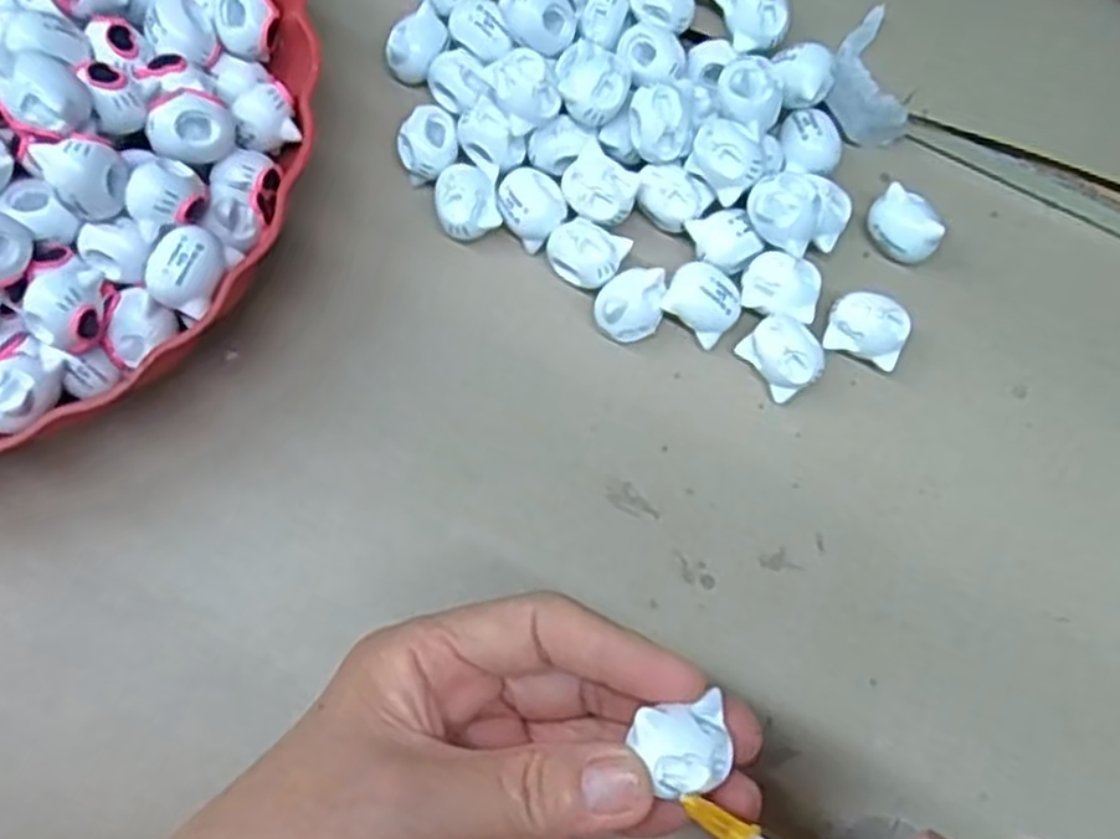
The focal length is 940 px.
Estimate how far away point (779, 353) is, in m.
0.302
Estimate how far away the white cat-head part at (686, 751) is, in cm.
21.9
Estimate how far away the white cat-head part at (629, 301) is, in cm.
31.5
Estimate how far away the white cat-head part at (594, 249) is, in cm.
31.9
